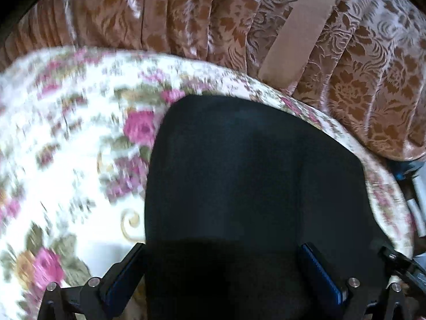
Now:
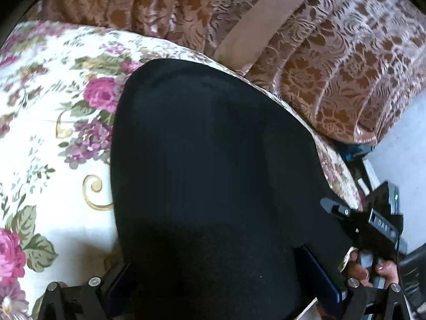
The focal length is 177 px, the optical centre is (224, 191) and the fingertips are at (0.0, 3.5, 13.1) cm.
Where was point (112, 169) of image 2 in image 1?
[146, 202]
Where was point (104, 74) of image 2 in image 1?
[143, 105]
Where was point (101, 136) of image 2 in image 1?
[141, 173]
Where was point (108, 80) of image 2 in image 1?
[147, 112]
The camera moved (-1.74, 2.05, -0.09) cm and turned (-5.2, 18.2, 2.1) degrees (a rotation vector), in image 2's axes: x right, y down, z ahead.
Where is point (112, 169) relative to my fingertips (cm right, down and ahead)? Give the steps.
Match in image 1: (146, 202)
Lens distortion: too large to triangulate
Depth by eye: about 11.2 cm
Right of the camera: about -8.3 cm
Down from the camera: about -1.7 cm
From the fingertips = (right, down, depth) - fingertips = (-8.3, -1.7, 11.2) - (0.0, 3.5, 13.1) = (-8.3, -5.2, -1.9) cm
Between the fingers? no
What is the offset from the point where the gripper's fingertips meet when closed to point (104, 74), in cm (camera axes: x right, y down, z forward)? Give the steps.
Match in image 1: (143, 105)
Lens distortion: too large to triangulate
Depth by eye: about 14.2 cm
Right of the camera: about -14.7 cm
Down from the camera: about -14.5 cm
From the fingertips = (right, down, depth) - fingertips = (-14.7, -14.5, 14.2) - (0.0, 3.5, 13.1) = (-14.7, -18.0, 1.1) cm
Between the fingers? no
